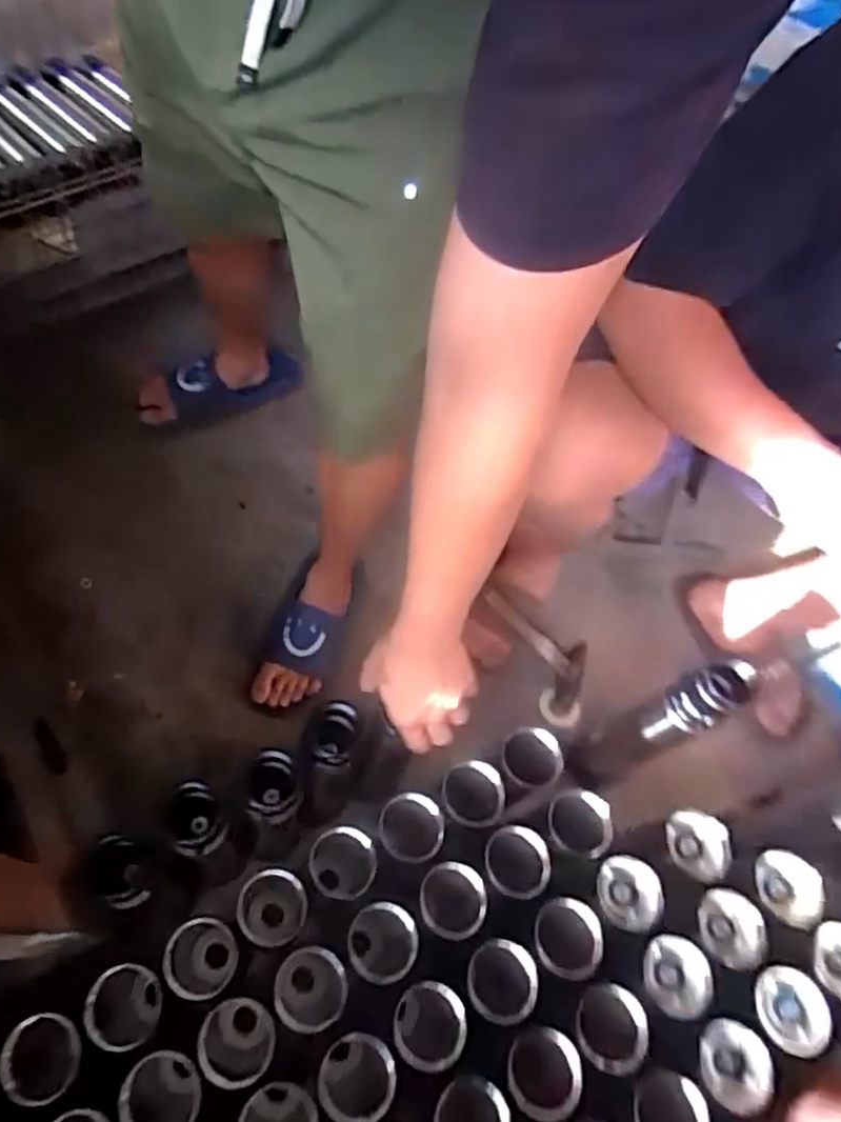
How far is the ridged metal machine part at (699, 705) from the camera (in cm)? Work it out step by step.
Endpoints: (647, 739), (748, 663)
True size ≈ 13.6 cm
Size in the image = sqrt((748 - 647)^2 + (739 - 663)^2) = 126 px
Focal length ≈ 720 px
Depth = focal length * true size / size in the image = 720 * 13.6 / 126 = 77.7 cm
